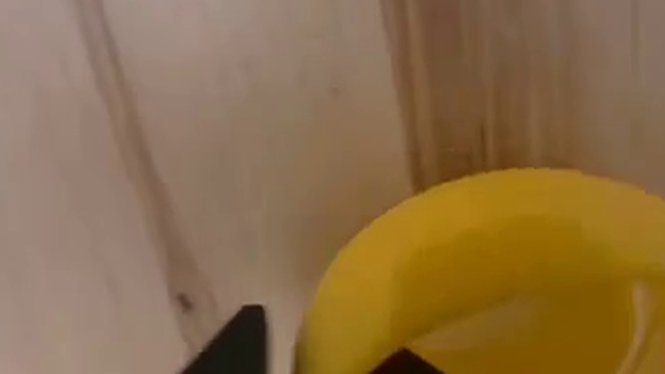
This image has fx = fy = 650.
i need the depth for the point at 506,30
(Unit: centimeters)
About 10.9 centimeters

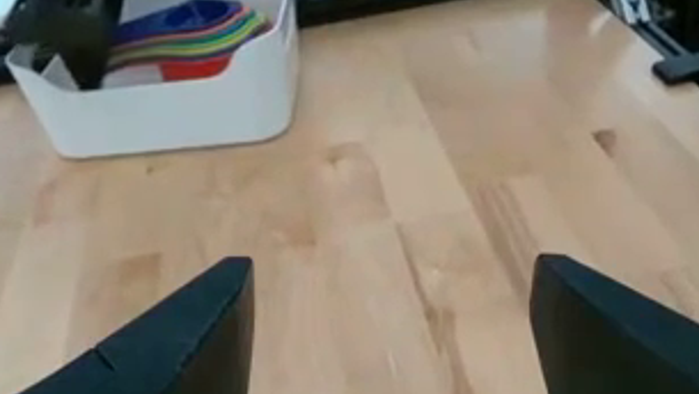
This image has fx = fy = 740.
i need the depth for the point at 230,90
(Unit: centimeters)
About 49.7 centimeters

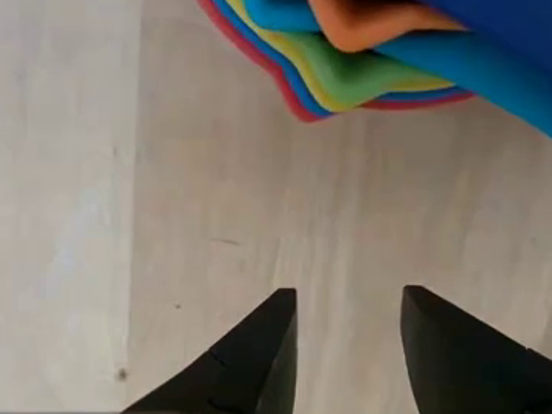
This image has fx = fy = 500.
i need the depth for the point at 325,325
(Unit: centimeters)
About 16.5 centimeters

